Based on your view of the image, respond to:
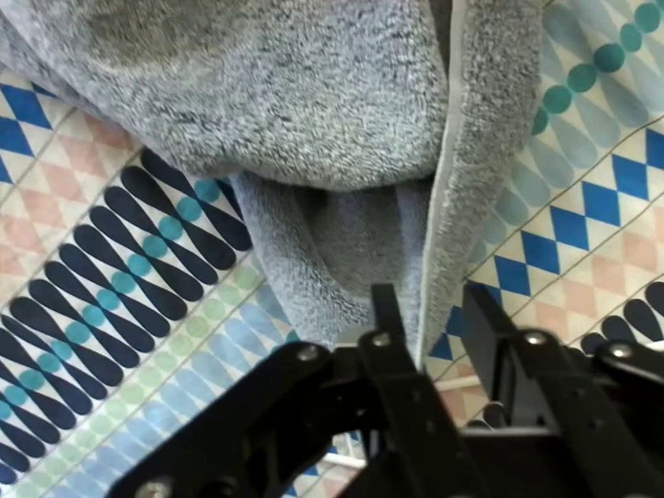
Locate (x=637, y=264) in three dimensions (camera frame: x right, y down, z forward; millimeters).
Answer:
(217, 11, 357)

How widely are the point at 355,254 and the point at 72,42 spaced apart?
191mm

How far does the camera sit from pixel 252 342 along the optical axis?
37.8cm

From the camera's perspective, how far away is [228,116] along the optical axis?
0.864ft

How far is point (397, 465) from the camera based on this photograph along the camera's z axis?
0.085 m

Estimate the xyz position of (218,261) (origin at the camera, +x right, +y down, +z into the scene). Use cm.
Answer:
(-8.1, 0.9, 36.5)

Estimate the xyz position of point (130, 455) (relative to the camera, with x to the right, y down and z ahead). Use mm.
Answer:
(-162, 166, 410)

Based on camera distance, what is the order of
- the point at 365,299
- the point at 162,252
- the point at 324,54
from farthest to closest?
the point at 162,252 → the point at 365,299 → the point at 324,54

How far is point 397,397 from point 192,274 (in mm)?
294

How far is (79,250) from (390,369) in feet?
1.056

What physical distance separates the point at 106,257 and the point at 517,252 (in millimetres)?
295

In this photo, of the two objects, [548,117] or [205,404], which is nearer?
[548,117]

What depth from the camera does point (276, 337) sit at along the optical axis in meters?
0.377

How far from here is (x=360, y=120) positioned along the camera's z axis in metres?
0.270

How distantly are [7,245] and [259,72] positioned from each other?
0.237 m

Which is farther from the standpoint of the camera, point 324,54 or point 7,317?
point 7,317

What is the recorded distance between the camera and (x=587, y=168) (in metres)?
0.340

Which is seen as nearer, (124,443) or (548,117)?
(548,117)

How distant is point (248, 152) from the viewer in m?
0.266

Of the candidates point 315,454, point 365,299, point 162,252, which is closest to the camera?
point 315,454

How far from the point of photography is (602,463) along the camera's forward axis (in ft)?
0.249

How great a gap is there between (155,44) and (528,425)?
244 millimetres

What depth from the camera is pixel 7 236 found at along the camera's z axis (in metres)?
0.367
